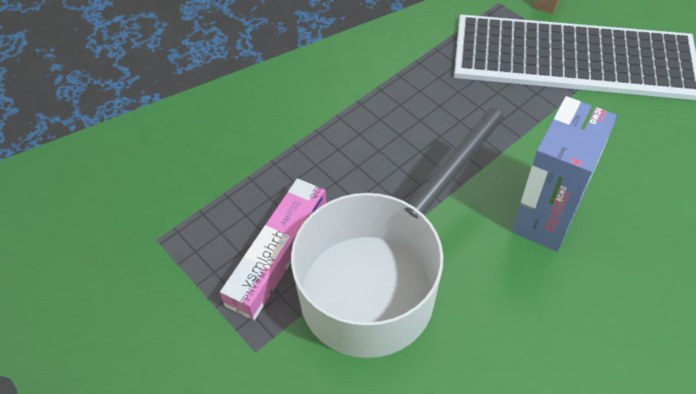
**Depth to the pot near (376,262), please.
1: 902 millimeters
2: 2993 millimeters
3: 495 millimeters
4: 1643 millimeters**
1

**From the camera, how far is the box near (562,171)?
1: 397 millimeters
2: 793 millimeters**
2

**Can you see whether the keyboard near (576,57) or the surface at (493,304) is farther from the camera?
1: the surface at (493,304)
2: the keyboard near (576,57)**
2

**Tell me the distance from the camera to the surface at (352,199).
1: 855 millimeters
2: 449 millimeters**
1

